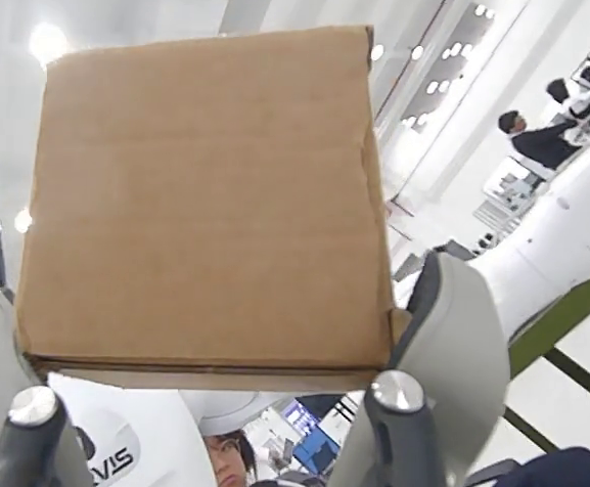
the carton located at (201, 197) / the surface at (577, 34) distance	7487 millimetres
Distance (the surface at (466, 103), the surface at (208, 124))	7572 millimetres
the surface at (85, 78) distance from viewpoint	114 millimetres
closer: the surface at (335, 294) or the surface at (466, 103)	the surface at (335, 294)
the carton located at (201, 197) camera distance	103 millimetres
